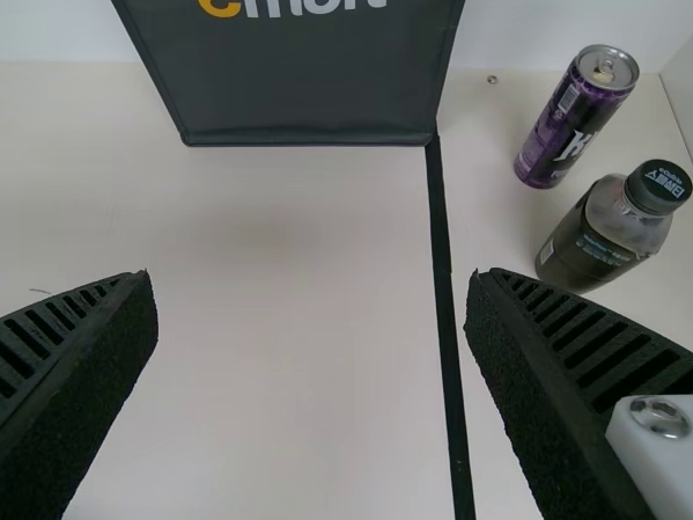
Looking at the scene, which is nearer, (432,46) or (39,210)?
(432,46)

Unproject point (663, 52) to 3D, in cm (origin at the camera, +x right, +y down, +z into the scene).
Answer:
(40.1, -26.2, 56.7)

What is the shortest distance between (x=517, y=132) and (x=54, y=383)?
0.568 metres

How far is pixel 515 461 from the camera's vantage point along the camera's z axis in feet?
1.308

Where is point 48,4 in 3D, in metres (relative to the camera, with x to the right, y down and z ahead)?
(-0.342, -0.293, 0.510)

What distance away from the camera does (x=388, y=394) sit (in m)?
0.419

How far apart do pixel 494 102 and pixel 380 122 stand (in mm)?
167

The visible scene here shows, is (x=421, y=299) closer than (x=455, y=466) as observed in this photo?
No

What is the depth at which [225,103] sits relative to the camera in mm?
468

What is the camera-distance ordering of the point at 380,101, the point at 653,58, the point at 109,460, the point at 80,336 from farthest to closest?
the point at 653,58 → the point at 380,101 → the point at 109,460 → the point at 80,336

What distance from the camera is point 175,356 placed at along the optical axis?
1.409ft

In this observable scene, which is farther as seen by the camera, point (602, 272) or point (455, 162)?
point (455, 162)

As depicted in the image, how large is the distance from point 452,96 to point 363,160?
152mm

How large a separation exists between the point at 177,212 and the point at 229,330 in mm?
149

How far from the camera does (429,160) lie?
52.9 cm

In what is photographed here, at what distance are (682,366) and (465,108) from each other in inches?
21.25

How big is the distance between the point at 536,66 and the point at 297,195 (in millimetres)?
363

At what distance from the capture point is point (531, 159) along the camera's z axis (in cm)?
48.8

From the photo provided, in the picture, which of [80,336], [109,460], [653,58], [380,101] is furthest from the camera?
[653,58]

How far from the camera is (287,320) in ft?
1.466

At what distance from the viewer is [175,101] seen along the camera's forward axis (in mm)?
467

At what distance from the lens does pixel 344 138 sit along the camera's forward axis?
52.4 centimetres

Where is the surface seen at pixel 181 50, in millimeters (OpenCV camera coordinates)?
(-148, -188, 401)
